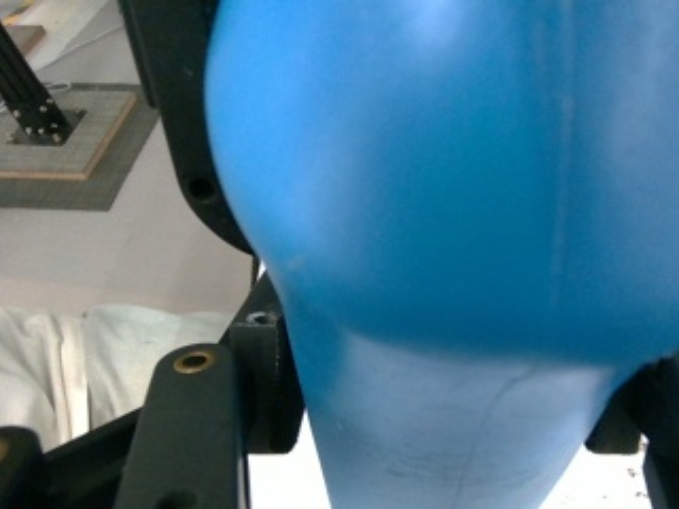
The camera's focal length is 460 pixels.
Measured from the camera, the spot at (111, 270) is 1135 mm away.
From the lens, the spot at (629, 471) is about 236 mm away.
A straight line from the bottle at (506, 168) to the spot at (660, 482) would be 60 mm long.
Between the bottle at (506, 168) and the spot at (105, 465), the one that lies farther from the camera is the spot at (105, 465).
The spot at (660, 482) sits 64 mm from the camera.
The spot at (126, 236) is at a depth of 1192 mm.
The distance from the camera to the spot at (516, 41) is 36 mm.
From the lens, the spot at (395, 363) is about 51 mm away.
